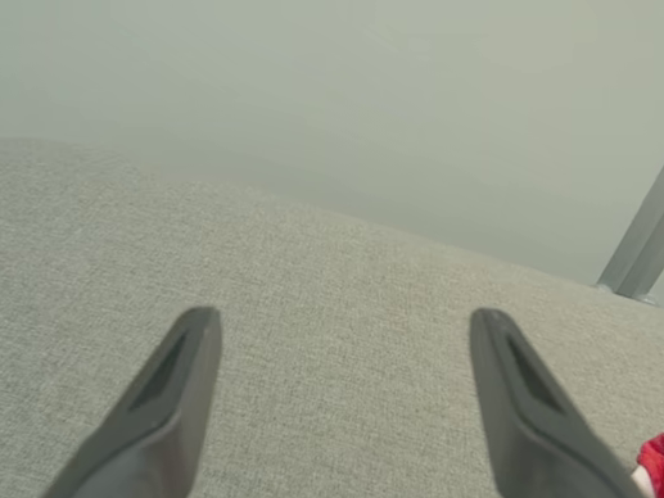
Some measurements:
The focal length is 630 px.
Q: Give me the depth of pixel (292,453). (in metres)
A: 0.249 metres.
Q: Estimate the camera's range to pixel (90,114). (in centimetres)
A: 77.1 centimetres.
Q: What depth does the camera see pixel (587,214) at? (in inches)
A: 29.7 inches.
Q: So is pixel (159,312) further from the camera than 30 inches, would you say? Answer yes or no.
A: No.
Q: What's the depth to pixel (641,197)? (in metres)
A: 0.738 metres.
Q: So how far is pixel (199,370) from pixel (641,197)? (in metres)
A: 0.756 metres.
